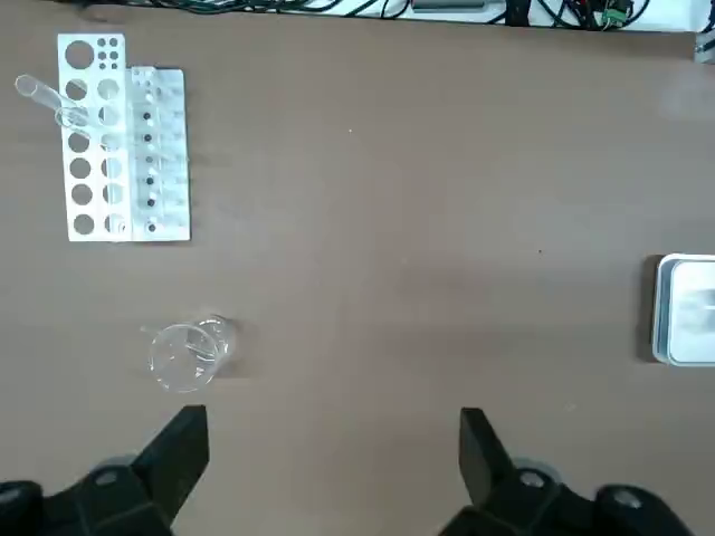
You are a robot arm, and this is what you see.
What is the depth value of the spot at pixel 40,69? Give it in inches. Answer: Approx. 21.9 inches
How much distance lies between the balance at 683,309 and the spot at pixel 392,459, point to point? Give it in inches. Answer: Approx. 17.1 inches
What's the camera's distance to the balance at 683,309? Give it in inches. Answer: Approx. 22.2 inches
